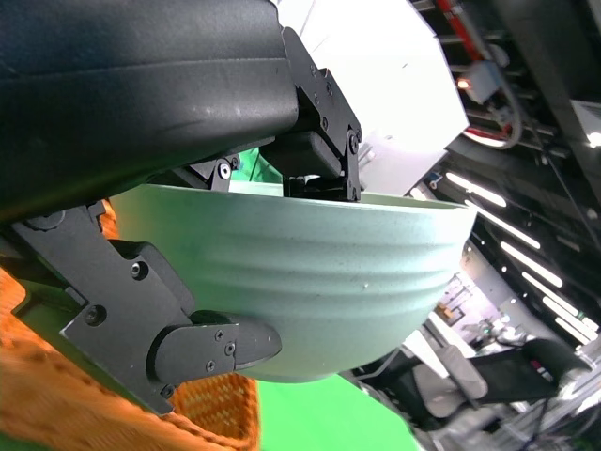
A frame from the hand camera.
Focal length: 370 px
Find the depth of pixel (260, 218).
About 136 mm.
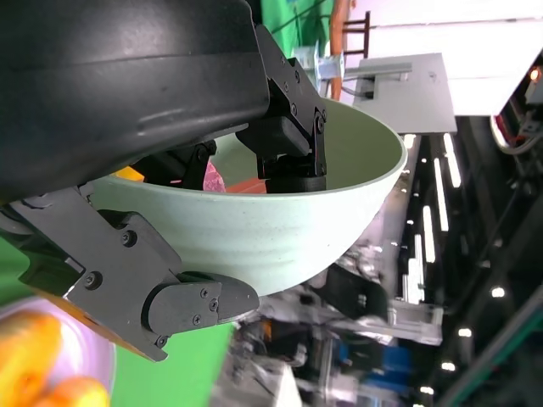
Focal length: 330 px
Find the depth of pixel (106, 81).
About 64 mm.
